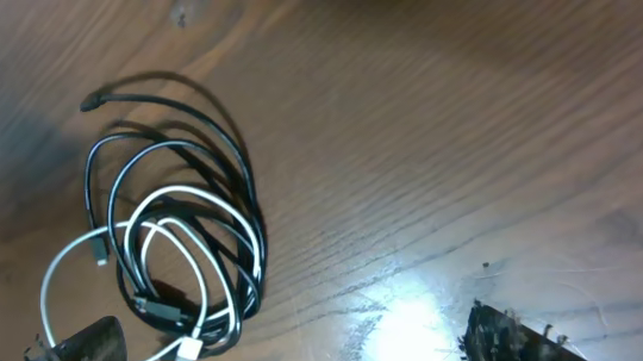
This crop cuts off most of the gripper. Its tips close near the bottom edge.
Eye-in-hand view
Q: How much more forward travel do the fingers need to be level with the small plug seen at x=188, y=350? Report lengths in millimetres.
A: The gripper's remaining advance to be level with the small plug seen at x=188, y=350 is 150 millimetres.
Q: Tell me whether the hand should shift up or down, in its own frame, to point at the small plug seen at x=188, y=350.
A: In the end effector's frame, the vertical direction toward the small plug seen at x=188, y=350 is down.
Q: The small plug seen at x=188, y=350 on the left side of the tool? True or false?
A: true
